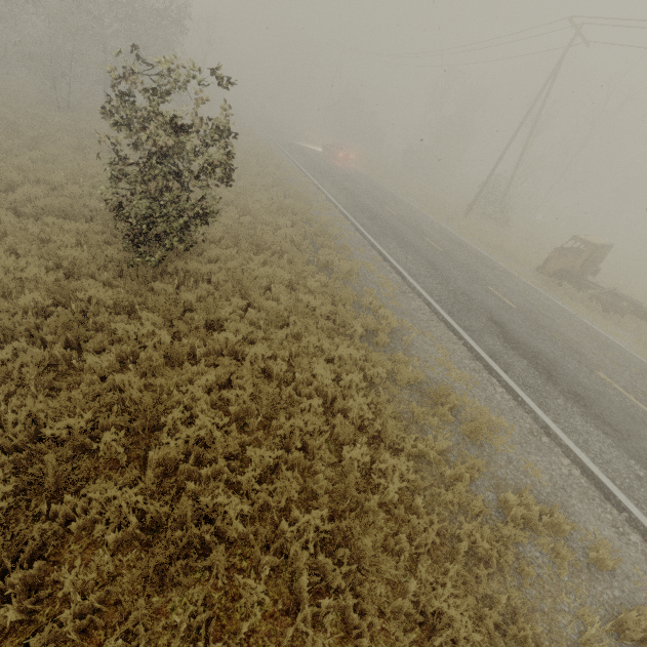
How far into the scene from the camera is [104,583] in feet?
12.4

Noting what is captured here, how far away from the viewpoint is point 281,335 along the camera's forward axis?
7.69m

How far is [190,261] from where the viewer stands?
960 cm

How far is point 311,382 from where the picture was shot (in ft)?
22.7

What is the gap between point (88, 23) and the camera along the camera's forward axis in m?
19.0

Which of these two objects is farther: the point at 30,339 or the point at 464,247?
the point at 464,247

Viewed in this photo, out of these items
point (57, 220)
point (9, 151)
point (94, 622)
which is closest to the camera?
point (94, 622)

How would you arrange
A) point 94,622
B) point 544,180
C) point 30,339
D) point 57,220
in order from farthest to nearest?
point 544,180 → point 57,220 → point 30,339 → point 94,622

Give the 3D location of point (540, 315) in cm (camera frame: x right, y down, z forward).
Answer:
(823, -32, 1242)

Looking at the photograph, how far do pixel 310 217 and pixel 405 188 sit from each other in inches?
683

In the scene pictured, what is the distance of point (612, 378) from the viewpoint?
969 cm

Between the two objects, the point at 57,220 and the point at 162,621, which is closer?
the point at 162,621

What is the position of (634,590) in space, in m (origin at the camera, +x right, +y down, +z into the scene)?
(4.75, 4.07, 5.02)

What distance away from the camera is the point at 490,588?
4633mm

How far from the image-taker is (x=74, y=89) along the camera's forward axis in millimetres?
28800

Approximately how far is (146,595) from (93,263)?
7.62m

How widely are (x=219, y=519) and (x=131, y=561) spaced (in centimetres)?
106

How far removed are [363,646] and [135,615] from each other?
2524 millimetres

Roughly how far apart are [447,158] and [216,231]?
111 feet

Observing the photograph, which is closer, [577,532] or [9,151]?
[577,532]
